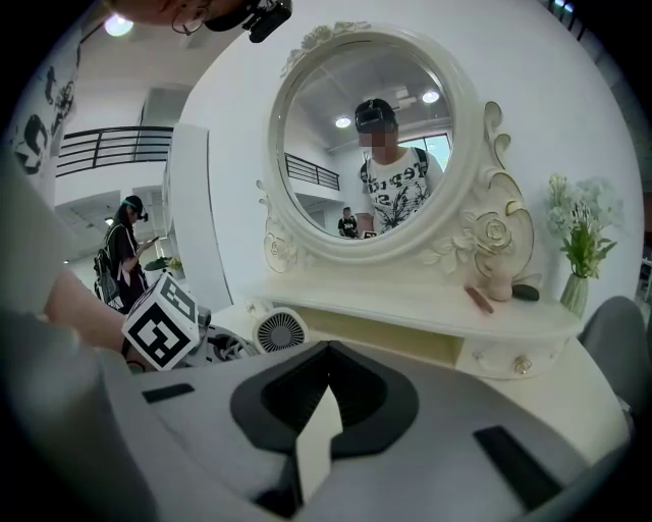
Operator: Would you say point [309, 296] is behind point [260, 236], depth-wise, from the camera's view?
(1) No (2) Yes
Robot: 1
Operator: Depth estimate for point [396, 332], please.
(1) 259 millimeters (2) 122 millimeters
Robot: 1
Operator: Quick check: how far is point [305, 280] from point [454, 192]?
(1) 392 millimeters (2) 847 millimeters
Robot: 1
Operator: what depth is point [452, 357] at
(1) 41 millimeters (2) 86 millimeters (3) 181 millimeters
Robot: 3
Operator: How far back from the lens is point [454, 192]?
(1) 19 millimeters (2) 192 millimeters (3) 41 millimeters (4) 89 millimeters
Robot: 2
